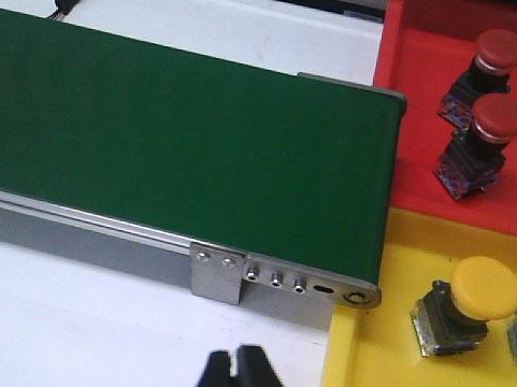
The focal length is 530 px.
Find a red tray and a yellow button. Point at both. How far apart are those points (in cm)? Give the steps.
Red tray: at (428, 38), depth ≈ 50.0 cm
Yellow button: at (486, 290), depth ≈ 28.7 cm
Gap in the image plane ≈ 22.3 cm
Depth gap = 50.0 − 28.7 = 21.3 cm
Straight-line distance = √(gap in the image plane² + depth gap²) = √(22.3² + 21.3²) = 30.8 cm
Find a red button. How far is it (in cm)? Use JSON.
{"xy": [502, 48], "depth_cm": 38.4}
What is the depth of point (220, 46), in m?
0.488
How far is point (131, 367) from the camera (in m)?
0.337
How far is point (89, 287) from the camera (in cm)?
36.2
